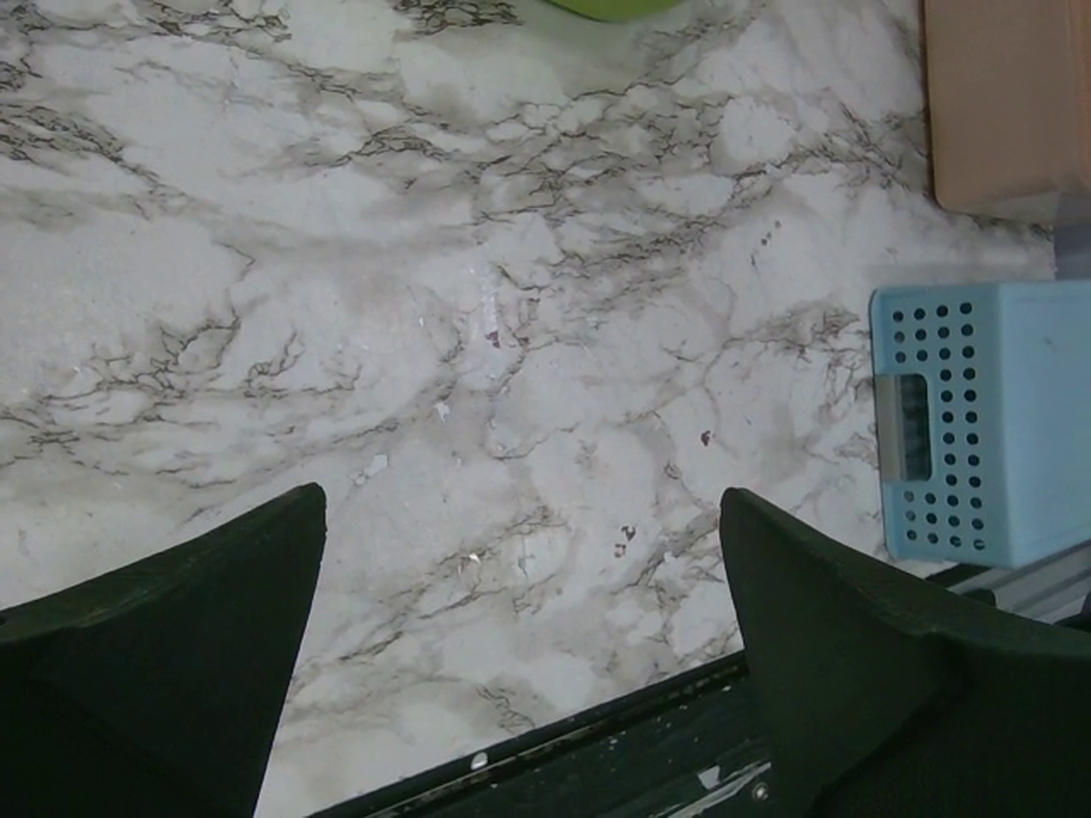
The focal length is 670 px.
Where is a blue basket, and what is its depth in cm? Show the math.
Location: (982, 365)
Edge pixels: (981, 285), (981, 563)
Span in pixels = 563 - 285 = 278 px
Real span ~ 18.8 cm
Distance = focal length * real span / span in pixels = 670 * 18.8 / 278 = 45.3 cm
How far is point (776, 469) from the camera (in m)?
0.445
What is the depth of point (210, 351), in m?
0.281
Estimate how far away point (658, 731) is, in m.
0.396
